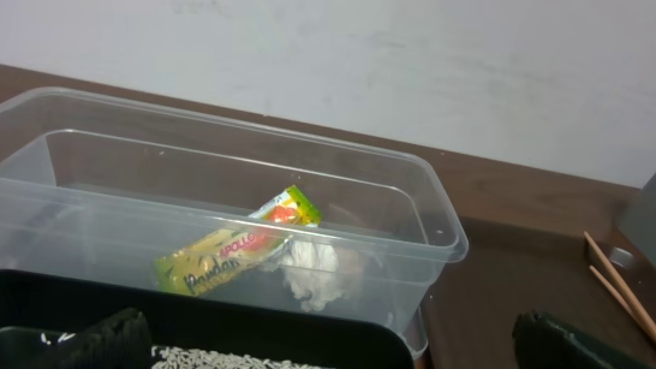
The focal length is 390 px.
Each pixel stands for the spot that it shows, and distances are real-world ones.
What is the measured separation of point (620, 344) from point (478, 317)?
0.131 metres

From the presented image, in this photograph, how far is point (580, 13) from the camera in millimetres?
530

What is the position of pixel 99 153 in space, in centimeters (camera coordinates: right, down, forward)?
(-19.3, -2.6, 33.1)

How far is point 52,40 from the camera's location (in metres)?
0.551

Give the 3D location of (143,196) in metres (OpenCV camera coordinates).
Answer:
(-0.167, 0.011, 0.355)

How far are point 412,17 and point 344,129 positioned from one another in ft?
0.609

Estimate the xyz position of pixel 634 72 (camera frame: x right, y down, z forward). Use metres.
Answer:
(0.455, -0.166, 0.570)

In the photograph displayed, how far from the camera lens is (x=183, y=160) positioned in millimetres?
336

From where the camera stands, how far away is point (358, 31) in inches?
21.26

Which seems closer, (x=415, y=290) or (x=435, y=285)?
(x=415, y=290)

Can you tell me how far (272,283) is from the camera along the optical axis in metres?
0.244

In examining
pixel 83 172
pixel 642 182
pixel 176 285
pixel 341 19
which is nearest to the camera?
pixel 176 285

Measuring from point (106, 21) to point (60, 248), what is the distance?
42.7 cm

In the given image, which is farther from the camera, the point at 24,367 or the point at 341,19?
the point at 341,19

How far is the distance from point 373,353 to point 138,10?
0.527 meters

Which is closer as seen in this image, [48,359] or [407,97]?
[48,359]

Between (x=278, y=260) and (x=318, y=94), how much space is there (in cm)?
39.6

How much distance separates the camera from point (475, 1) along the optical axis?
0.522 m

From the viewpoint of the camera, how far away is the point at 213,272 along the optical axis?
0.787 feet

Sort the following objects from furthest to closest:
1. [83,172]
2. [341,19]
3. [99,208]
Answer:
[341,19], [83,172], [99,208]

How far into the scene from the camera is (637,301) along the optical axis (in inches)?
14.44

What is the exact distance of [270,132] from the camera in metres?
0.324

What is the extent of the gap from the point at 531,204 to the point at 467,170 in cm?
10.1
